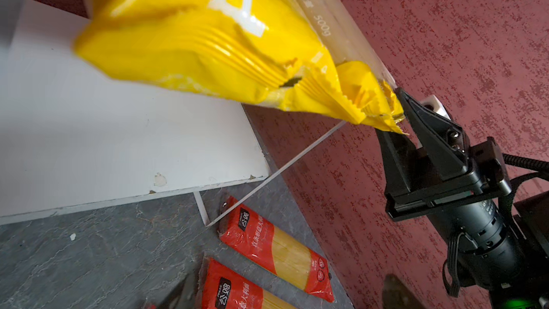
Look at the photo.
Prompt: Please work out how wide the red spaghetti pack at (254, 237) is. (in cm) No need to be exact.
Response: 8

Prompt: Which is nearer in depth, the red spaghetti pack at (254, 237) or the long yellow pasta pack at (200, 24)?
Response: long yellow pasta pack

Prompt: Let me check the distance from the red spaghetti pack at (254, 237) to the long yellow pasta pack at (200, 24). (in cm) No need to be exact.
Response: 46

